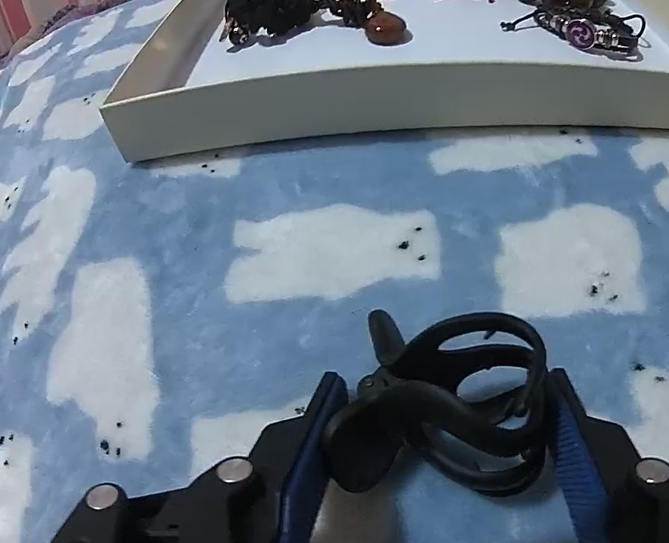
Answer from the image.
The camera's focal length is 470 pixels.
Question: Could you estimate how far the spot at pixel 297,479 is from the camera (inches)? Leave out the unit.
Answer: 3.2

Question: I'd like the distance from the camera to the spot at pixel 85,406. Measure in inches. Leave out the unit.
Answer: 5.6

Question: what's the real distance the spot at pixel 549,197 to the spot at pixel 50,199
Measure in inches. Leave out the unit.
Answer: 9.4

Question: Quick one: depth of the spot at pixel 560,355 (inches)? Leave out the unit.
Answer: 5.0

